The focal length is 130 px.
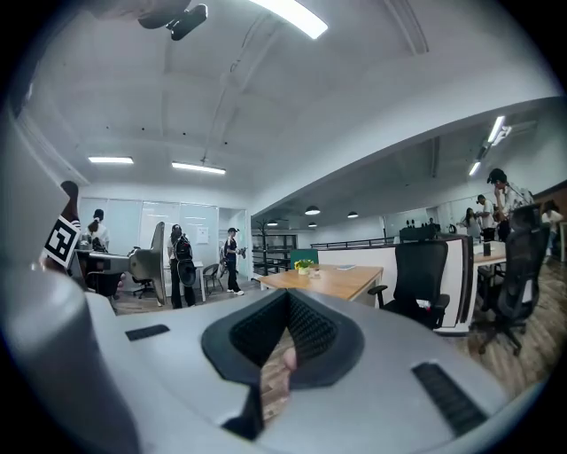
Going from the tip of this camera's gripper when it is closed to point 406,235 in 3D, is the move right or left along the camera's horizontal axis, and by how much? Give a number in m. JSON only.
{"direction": "right", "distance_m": 1.155}

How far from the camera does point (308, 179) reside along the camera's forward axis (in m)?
2.323

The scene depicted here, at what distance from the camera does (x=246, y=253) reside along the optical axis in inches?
161.55

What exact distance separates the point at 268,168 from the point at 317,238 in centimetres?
401.4

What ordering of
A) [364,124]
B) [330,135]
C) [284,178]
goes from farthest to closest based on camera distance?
1. [284,178]
2. [330,135]
3. [364,124]

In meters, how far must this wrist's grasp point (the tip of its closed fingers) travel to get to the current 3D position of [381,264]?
1.624

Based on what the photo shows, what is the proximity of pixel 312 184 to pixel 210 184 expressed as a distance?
321.5 cm

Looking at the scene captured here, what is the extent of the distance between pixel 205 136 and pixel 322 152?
280.0cm

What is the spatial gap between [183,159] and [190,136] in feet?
2.860

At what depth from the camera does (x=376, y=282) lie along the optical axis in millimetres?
1236

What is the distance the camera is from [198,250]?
328.5 centimetres

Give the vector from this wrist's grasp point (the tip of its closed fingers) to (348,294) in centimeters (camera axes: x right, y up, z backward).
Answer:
(40.4, -40.8, -64.5)

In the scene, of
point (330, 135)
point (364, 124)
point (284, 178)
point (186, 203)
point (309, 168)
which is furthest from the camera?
point (186, 203)

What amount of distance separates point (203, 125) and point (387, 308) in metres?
4.332

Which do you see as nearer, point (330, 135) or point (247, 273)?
point (330, 135)

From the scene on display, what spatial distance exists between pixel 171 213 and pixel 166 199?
0.457 metres

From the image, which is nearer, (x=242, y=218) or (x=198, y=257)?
(x=198, y=257)

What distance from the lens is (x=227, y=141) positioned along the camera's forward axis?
2.962 m

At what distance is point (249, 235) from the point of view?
167.02 inches

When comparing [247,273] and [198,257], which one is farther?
[247,273]

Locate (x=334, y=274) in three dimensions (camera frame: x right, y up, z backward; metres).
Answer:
(0.490, -0.529, -1.279)

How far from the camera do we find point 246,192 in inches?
173.30

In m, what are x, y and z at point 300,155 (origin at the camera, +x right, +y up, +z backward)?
(0.283, 1.362, -2.522)

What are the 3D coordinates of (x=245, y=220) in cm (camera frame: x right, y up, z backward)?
(-133.7, 8.7, -424.9)

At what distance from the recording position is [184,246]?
189.7 centimetres

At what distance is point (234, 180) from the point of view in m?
4.199

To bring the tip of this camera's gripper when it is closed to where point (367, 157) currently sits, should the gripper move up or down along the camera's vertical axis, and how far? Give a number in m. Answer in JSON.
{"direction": "up", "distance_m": 0.911}
